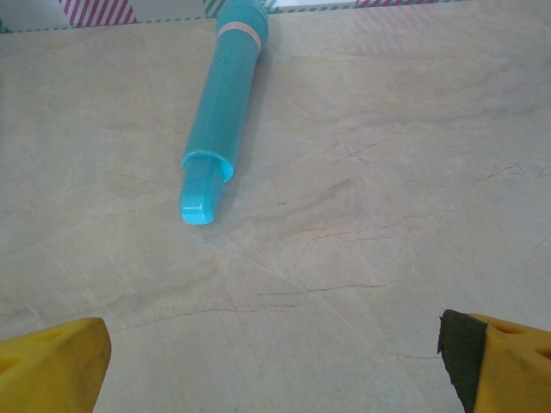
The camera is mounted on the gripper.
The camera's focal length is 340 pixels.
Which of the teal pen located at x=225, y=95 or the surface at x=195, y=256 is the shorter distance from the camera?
the surface at x=195, y=256
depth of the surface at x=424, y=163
21.2 cm
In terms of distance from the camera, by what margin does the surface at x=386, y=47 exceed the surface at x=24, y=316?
12.7 cm
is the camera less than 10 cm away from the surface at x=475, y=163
no
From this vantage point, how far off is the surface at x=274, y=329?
15.9 cm
